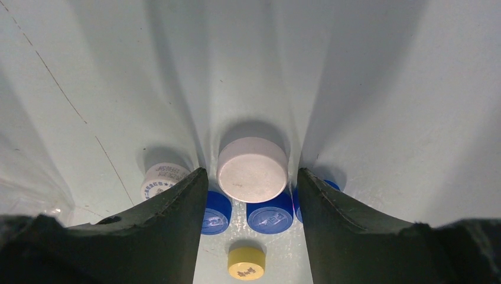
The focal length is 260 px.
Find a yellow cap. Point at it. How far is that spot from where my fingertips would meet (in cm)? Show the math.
Where the fingertips would meet: at (251, 173), depth: about 14.9 cm
Yellow cap: at (246, 257), depth: about 19.1 cm
Forward = object depth - fingertip depth = 19.1 - 14.9 = 4.2 cm
Right of the fingertips: about -0.4 cm
Down from the fingertips: about 6.9 cm
Total distance = sqrt(forward^2 + right^2 + down^2) = sqrt(4.2^2 + (-0.4)^2 + 6.9^2) = 8.1 cm
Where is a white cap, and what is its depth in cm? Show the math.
Location: (253, 174)
Edge pixels: (217, 170), (287, 170)
Size in pixels = 287 - 217 = 70 px
True size: about 3.7 cm
Distance = focal length * true size / size in pixels = 260 * 3.7 / 70 = 13.7 cm
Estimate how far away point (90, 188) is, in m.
0.163
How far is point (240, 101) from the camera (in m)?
0.124
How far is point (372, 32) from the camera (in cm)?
10.4
